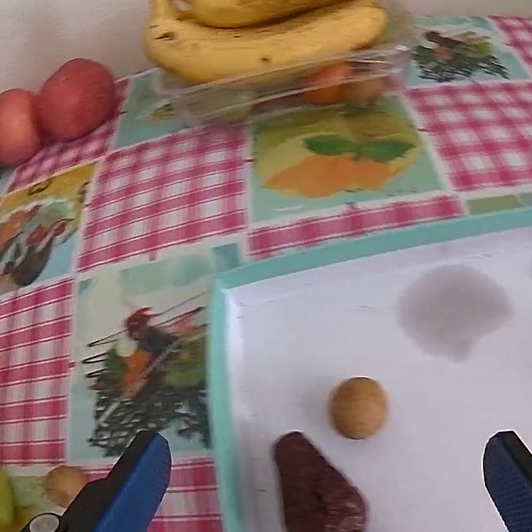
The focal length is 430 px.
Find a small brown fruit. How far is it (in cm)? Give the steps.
Location: (358, 406)
Opposite edges: (358, 377), (358, 439)
Size in the image = 439 − 377 = 62 px
Physical size ≈ 2.6 cm
Depth = focal length × physical size ÷ size in the image = 430 × 2.6 ÷ 62 = 18.0 cm
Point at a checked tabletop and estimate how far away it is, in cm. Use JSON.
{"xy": [158, 202], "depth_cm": 26.2}
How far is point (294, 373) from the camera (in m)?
0.204
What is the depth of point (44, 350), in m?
0.233
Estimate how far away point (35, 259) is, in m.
0.263
